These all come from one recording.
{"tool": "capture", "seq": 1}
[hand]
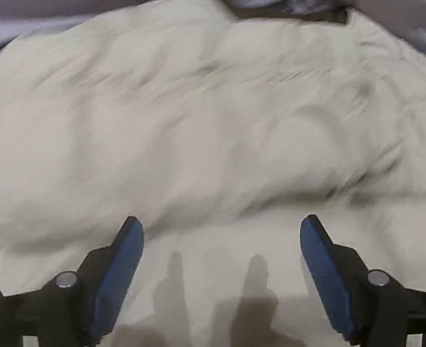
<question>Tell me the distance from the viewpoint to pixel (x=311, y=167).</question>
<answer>The distance between the lens and pixel (x=311, y=167) is 17.8 centimetres.</answer>
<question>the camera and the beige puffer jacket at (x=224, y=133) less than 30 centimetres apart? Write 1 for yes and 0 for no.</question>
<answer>1</answer>
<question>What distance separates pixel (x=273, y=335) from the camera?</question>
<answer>The estimated depth of pixel (x=273, y=335) from the camera is 13.7 centimetres.</answer>
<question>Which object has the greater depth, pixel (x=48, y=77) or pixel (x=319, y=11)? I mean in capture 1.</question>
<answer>Of pixel (x=48, y=77) and pixel (x=319, y=11), the more distant from the viewpoint is pixel (x=319, y=11).</answer>
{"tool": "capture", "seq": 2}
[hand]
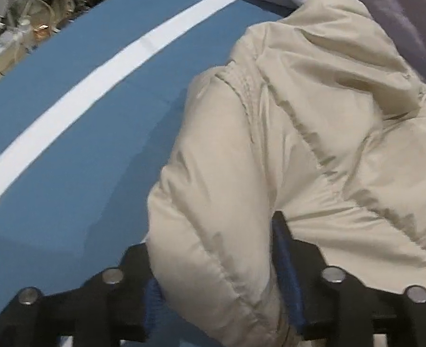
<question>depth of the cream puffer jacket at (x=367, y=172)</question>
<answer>The camera is separated from the cream puffer jacket at (x=367, y=172) by 14.9 centimetres.</answer>
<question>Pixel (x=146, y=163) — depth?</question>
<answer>The estimated depth of pixel (x=146, y=163) from the camera is 21.0 centimetres.</answer>
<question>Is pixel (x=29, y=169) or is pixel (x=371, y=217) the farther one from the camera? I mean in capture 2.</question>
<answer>Between pixel (x=29, y=169) and pixel (x=371, y=217), the object deeper in the scene is pixel (x=29, y=169).</answer>
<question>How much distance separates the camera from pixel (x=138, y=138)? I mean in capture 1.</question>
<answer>Measured from the camera, pixel (x=138, y=138) is 17.9 centimetres away.</answer>
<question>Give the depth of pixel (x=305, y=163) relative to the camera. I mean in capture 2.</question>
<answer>Pixel (x=305, y=163) has a depth from the camera of 14.3 centimetres.</answer>
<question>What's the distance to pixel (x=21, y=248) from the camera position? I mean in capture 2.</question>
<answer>Seen from the camera, pixel (x=21, y=248) lies at a depth of 16.6 centimetres.</answer>
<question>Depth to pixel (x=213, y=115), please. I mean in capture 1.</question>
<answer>Looking through the camera, pixel (x=213, y=115) is about 19.1 centimetres away.</answer>
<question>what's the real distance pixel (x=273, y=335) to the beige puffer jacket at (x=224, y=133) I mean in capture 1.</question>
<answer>The vector from pixel (x=273, y=335) to the beige puffer jacket at (x=224, y=133) has a length of 12.5 centimetres.</answer>
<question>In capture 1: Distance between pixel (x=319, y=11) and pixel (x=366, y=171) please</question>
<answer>Between pixel (x=319, y=11) and pixel (x=366, y=171), the distance is 27.9 centimetres.</answer>
